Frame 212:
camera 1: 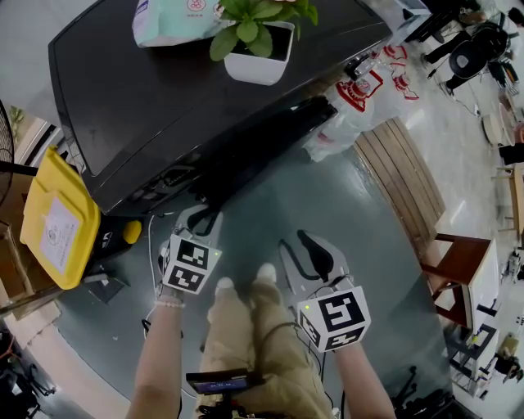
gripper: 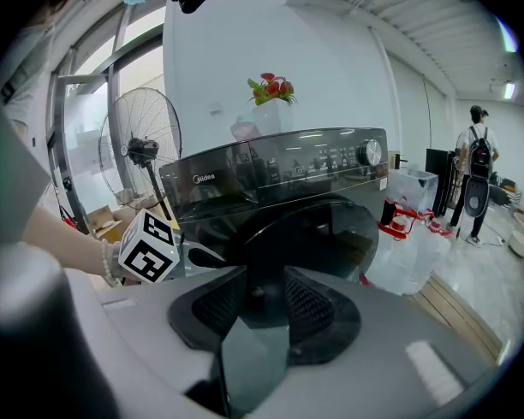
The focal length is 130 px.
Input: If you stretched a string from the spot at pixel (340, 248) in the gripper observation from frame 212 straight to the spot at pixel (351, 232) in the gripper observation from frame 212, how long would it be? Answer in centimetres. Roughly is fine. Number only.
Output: 5
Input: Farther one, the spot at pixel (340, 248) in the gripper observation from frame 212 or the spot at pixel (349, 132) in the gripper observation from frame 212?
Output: spot at pixel (340, 248) in the gripper observation from frame 212
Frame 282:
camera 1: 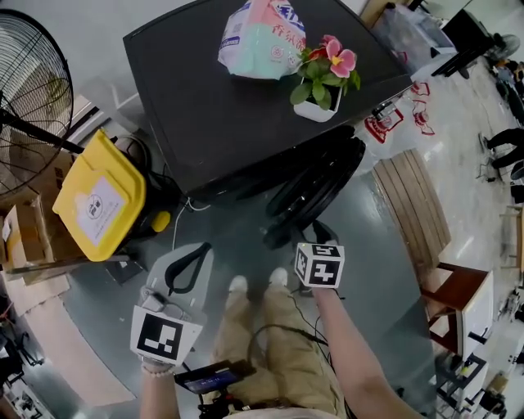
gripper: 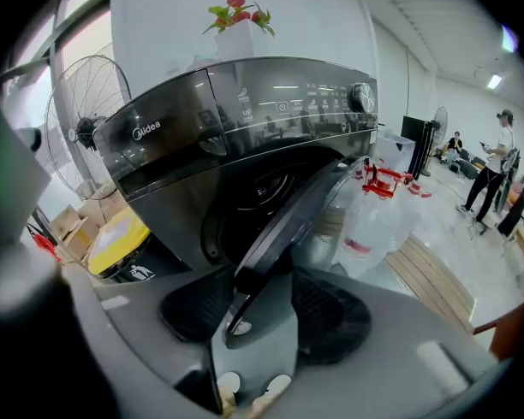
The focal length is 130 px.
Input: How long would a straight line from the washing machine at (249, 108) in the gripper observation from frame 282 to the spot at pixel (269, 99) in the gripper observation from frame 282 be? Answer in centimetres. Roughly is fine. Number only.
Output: 3
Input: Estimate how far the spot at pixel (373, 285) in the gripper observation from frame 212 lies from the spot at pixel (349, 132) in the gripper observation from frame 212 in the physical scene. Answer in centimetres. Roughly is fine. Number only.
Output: 57
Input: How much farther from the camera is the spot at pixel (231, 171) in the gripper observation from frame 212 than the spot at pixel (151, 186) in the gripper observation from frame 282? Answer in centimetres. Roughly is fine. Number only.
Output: 7
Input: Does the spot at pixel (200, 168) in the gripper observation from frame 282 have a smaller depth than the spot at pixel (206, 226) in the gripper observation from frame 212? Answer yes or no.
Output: Yes
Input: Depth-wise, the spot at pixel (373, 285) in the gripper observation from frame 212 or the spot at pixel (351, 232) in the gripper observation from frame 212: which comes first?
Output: spot at pixel (351, 232) in the gripper observation from frame 212
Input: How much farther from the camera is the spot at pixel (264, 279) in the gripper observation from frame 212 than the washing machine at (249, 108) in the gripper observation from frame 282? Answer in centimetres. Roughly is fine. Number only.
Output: 14
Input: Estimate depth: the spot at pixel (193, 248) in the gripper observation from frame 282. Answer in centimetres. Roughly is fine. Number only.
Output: 27
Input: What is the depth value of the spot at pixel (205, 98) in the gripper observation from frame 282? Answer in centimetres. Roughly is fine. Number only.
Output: 12
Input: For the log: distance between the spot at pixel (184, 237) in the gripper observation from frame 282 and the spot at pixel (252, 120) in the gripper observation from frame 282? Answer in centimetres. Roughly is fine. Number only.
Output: 25
